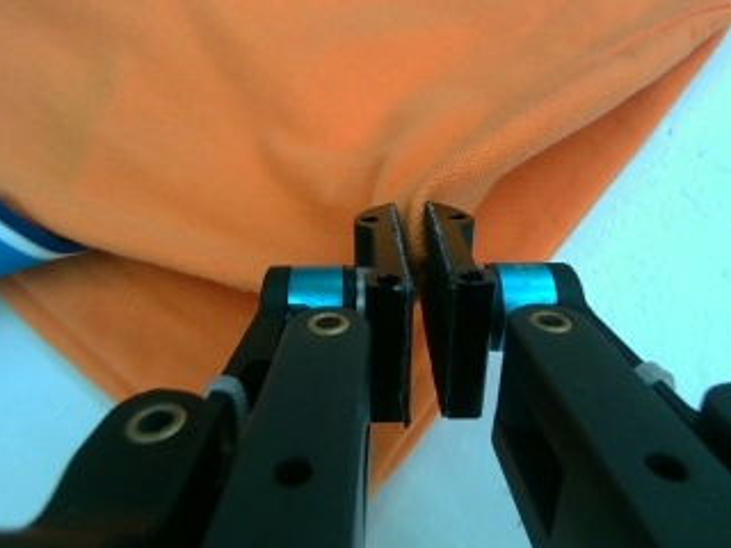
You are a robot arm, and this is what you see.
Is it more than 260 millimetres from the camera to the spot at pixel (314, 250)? no
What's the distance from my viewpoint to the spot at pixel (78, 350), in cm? 14.1 centimetres
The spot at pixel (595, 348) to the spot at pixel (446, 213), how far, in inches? 1.9 inches
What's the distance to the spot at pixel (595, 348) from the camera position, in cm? 7.0 centimetres
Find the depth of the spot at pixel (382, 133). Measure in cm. 17.4 centimetres
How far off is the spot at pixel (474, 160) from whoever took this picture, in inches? 5.3 inches
